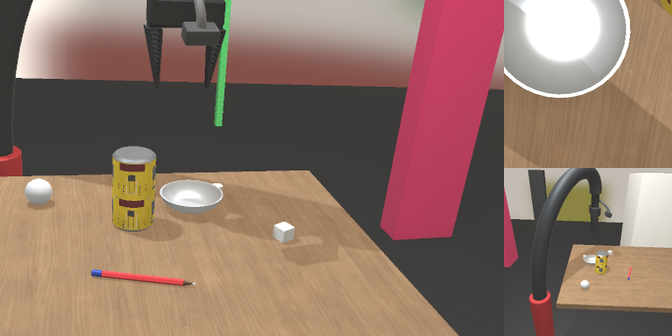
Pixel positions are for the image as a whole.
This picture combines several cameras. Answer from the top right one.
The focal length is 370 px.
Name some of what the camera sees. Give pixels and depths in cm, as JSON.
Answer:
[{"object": "bowl", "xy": [558, 27], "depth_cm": 30.0}]

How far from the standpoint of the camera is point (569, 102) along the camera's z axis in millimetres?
329

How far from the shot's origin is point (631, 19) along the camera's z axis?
0.985 feet

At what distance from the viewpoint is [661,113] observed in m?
0.332

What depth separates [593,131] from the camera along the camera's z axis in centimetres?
34.0

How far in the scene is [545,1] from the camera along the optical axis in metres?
0.292

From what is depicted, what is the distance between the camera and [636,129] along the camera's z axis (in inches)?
13.32

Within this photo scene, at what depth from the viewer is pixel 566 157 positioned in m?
0.350

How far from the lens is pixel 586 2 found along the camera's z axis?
29.2 cm
